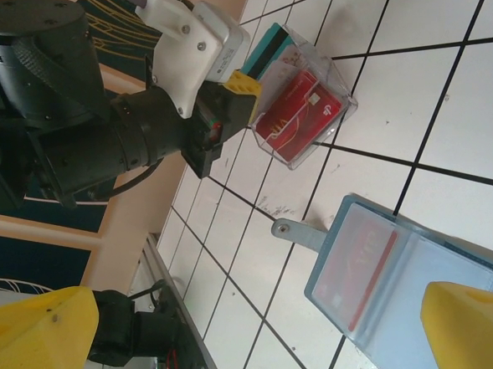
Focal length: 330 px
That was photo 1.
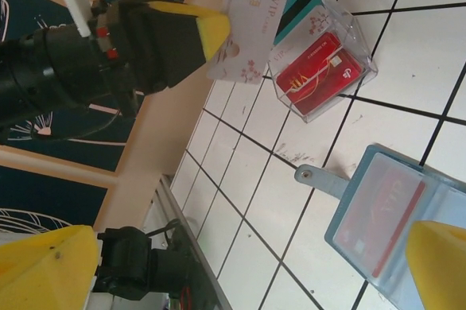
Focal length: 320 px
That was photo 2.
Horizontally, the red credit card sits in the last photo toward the right.
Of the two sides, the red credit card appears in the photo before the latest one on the right.
